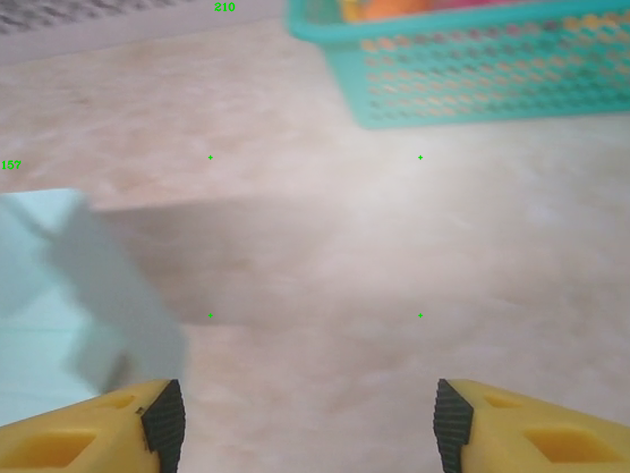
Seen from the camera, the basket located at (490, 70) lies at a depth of 29.1 centimeters.
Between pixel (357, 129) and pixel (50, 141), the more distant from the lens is pixel (50, 141).
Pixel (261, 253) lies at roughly 30.4 centimeters from the camera.
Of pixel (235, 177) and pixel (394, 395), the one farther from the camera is pixel (235, 177).
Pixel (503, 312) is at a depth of 24.9 centimeters.
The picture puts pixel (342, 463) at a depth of 21.6 centimeters.
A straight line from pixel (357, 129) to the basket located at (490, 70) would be 11.1 centimeters long.
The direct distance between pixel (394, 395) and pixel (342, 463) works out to 4.2 centimeters.
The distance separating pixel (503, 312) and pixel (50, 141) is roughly 43.4 centimeters.
